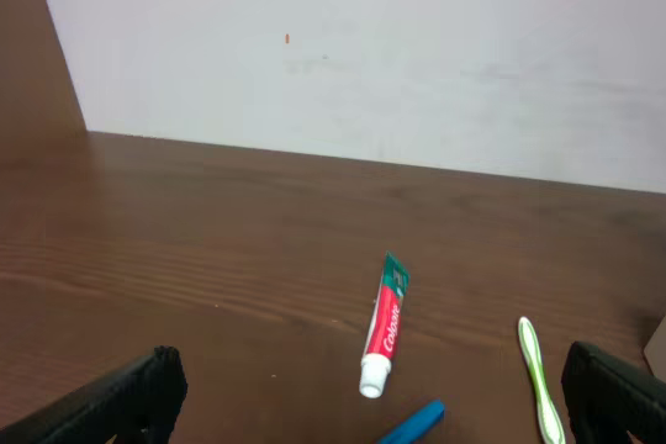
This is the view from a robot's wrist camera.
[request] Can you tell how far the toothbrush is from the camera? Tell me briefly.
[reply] The camera depth at the toothbrush is 299mm.
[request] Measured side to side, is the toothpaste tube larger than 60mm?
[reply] No
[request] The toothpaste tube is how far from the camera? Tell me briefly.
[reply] The camera is separated from the toothpaste tube by 304mm.
